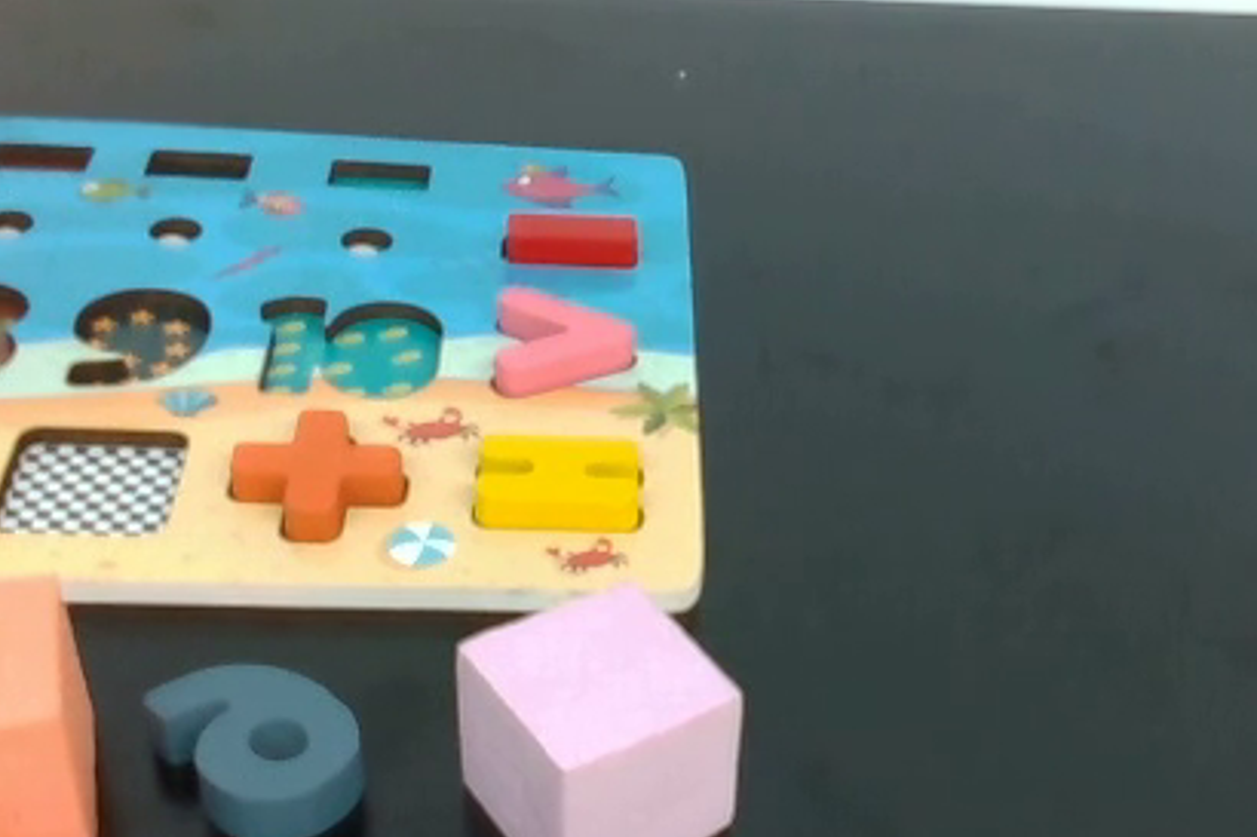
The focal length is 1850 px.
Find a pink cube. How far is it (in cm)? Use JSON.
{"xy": [596, 737], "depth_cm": 25.8}
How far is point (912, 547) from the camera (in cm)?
34.2
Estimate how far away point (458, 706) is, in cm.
29.9
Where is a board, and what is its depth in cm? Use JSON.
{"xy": [626, 369], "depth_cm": 36.8}
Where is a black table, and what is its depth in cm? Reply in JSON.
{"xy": [1203, 461], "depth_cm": 37.1}
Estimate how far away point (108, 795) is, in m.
0.28
